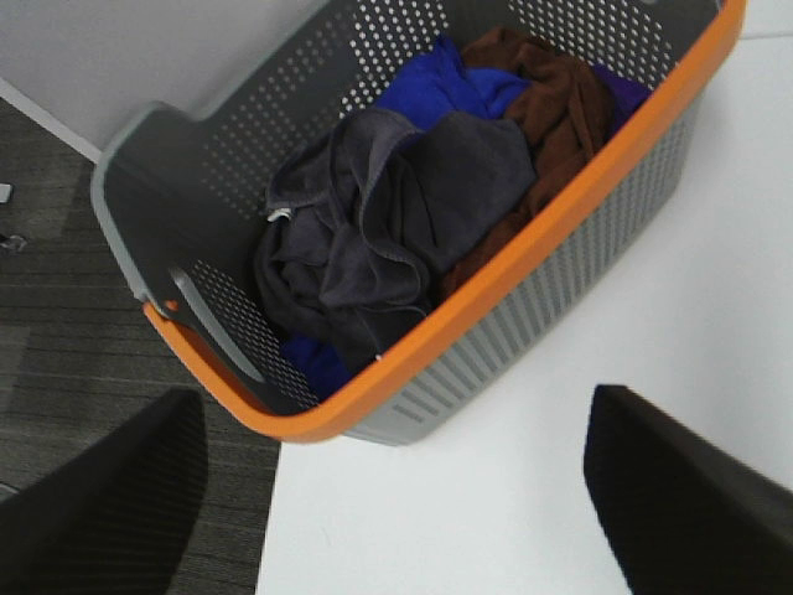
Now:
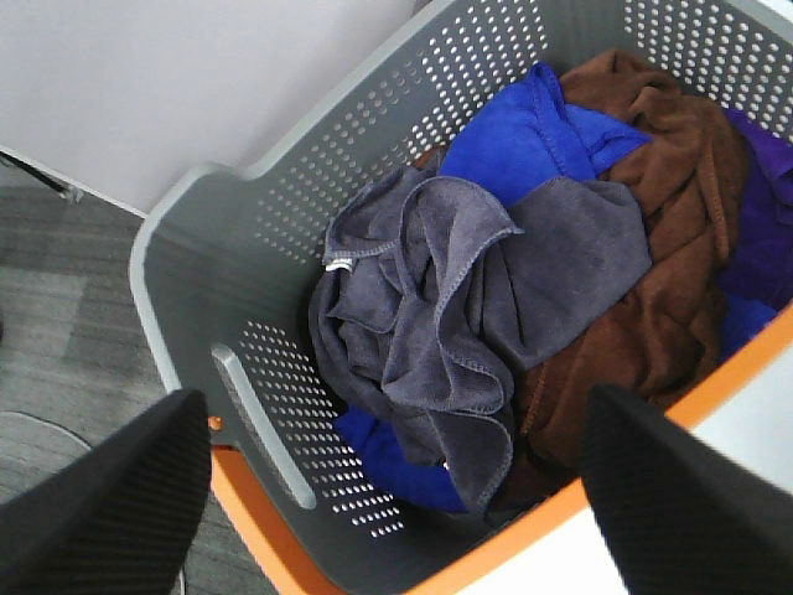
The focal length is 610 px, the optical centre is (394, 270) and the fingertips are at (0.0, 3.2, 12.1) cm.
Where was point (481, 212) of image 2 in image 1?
[392, 129]
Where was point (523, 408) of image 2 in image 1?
[439, 302]
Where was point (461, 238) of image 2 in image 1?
[378, 151]
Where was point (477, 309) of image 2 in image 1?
[398, 223]
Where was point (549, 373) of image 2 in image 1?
[460, 274]
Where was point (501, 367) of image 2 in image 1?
[418, 261]
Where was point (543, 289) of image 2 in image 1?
[449, 201]
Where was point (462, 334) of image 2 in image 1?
[385, 239]
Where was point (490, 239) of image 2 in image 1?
[398, 140]
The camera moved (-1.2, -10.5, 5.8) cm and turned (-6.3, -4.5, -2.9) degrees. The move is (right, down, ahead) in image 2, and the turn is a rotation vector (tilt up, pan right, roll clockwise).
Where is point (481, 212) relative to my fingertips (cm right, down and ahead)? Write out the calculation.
Match in image 1: (392, 129)
Lens distortion: small
With the camera's turn undone = (392, 129) rotated by (6.3, 4.5, 2.9) degrees = (450, 57)
Parallax in y = 57 - 212 = -155 px
Pixels from centre = 57 - 270 = -213 px
Depth = (focal length × move down - pixels from centre × move ahead) / parallax = (610 × (-10.5) - (-213) × 5.8) / (-155) = (-6405 - (-1235.4)) / (-155) = -5169.6 / (-155) = 33.4 cm
Right of the camera = (x - centre x) × depth / focal length = (481 - 394) × 33.4 / 610 = 4.8 cm
Down from the camera = (y - centre y) × depth / focal length = (212 - 270) × 33.4 / 610 = -3.2 cm
Offset = (right, down, depth) - fingertips = (4.8, -3.2, 33.4) - (0.0, 3.2, 12.1) = (4.8, -6.4, 21.3) cm
Between the fingers? no
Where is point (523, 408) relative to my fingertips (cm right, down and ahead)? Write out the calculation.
Match in image 1: (439, 302)
Lens distortion: small
With the camera's turn undone = (439, 302) rotated by (6.3, 4.5, 2.9) degrees = (488, 238)
Parallax in y = 238 - 408 = -170 px
Pixels from centre = 238 - 270 = -32 px
Depth = (focal length × move down - pixels from centre × move ahead) / parallax = (610 × (-10.5) - (-32) × 5.8) / (-170) = (-6405 - (-185.6)) / (-170) = -6219.4 / (-170) = 36.6 cm
Right of the camera = (x - centre x) × depth / focal length = (523 - 394) × 36.6 / 610 = 7.7 cm
Down from the camera = (y - centre y) × depth / focal length = (408 - 270) × 36.6 / 610 = 8.3 cm
Offset = (right, down, depth) - fingertips = (7.7, 8.3, 36.6) - (0.0, 3.2, 12.1) = (7.7, 5.1, 24.5) cm
Between the fingers? no
